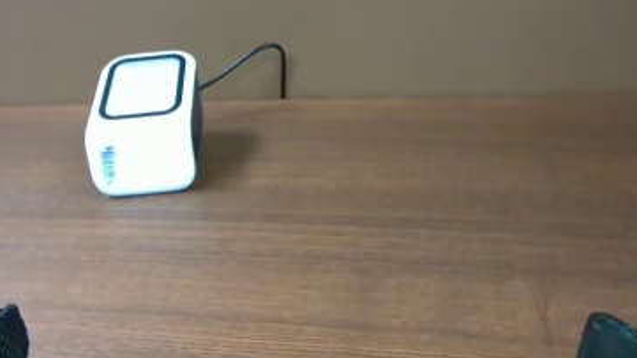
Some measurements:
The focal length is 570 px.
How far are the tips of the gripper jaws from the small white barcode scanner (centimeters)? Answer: ~40.1 centimeters
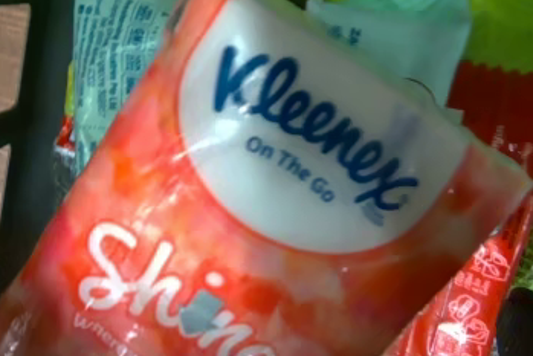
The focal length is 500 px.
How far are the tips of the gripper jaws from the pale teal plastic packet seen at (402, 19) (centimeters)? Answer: ~6.2 centimeters
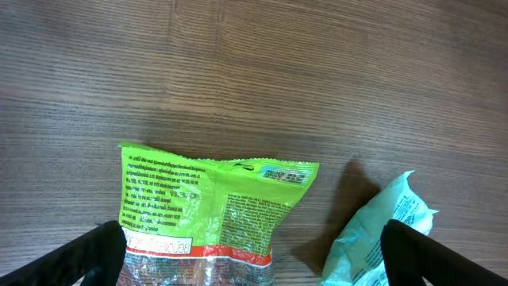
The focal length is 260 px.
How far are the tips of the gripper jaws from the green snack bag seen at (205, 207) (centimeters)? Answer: ~9.1 centimeters
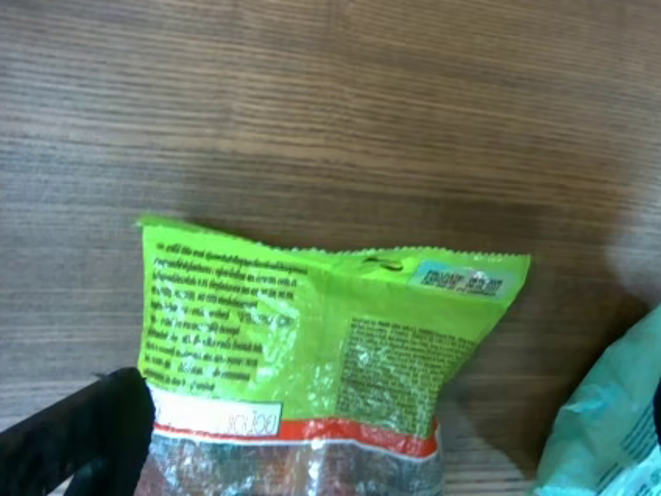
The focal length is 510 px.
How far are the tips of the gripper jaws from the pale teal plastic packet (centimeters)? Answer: ~15.9 centimeters
